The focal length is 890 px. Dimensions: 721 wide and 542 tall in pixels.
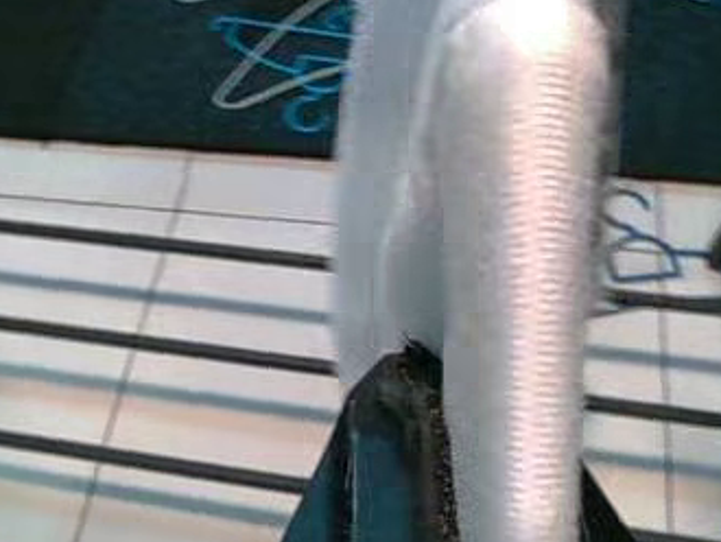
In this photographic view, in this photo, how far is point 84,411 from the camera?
0.918 m

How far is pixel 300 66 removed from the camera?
1108 mm

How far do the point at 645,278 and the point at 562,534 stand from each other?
931 millimetres

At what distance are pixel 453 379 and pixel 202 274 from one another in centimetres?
93.3

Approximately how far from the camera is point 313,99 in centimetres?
108.3

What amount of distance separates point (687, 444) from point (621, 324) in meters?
0.136

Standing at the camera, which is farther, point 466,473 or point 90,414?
point 90,414

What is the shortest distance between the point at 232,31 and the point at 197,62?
0.064 metres

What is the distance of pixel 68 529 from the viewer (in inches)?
34.33

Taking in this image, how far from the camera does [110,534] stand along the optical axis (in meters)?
0.869

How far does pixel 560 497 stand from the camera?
0.063 m

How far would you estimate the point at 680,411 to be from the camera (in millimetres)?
842

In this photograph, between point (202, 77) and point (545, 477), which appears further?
point (202, 77)

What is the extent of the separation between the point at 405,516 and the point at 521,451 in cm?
1.3

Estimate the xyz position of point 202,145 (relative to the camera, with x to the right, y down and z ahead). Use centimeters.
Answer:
(-19.2, -15.1, 106.3)

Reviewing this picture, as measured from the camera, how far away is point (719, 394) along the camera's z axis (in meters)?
0.892

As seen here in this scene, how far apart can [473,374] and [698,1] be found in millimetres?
1166

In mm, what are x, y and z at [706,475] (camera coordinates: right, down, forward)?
(335, 198, 861)

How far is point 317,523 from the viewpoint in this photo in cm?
7.6

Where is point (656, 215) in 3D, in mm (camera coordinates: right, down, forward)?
(326, -61, 982)
